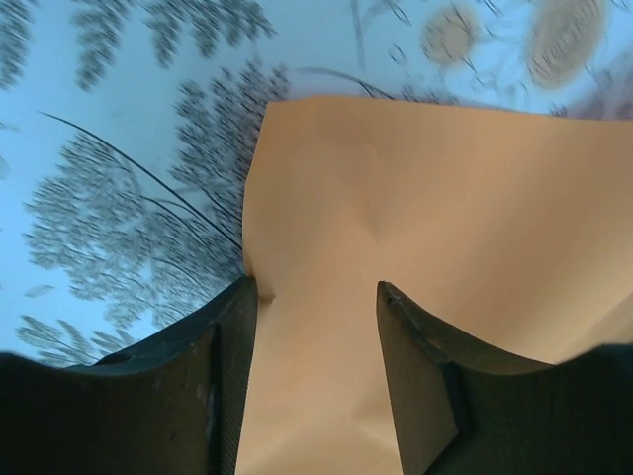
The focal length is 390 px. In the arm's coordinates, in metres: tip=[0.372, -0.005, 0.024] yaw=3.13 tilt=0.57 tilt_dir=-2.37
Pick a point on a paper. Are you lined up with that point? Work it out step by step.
Paper: pixel (493, 213)
Going straight down, the gripper lands at: (307, 275)
Gap right in the image ≈ 0.091 m
Gap up in the image ≈ 0.012 m
Image right, in the arm's axes = (cos(yaw), sin(yaw)) = (cos(3.13), sin(3.13)) = (-1.000, 0.012)
Image up, in the arm's axes = (-sin(yaw), cos(yaw)) = (-0.012, -1.000)
Move = gap right * image right + gap up * image up = 0.091 * (-1.000, 0.012) + 0.012 * (-0.012, -1.000) = (-0.091, -0.011) m
Goal = tip + move = (0.372, -0.005) + (-0.091, -0.011) = (0.281, -0.016) m
Distance to move = sqrt((-0.091)^2 + (-0.011)^2) = 0.092 m
Lined up (within 0.02 m)? 0.092 >= 0.02, so no
